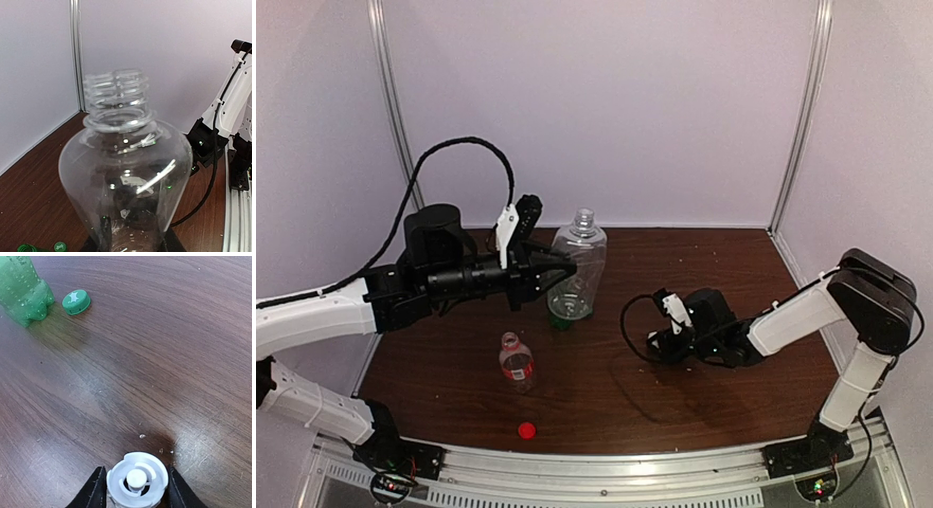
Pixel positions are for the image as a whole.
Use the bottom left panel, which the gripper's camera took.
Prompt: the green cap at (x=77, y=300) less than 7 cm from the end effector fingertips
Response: No.

